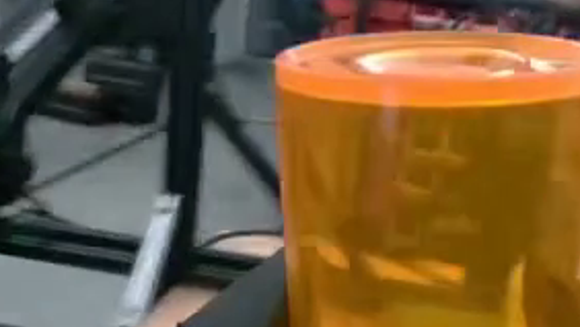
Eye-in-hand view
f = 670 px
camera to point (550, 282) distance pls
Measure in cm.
The depth is 7.4cm.

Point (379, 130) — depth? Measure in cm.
Close to 7.1cm.

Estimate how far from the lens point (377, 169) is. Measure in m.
Looks like 0.072m.

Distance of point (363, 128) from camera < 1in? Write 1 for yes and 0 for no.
0

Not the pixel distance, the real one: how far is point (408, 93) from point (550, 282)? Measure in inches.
1.1in or so.

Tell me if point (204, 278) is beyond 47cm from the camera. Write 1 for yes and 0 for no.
1

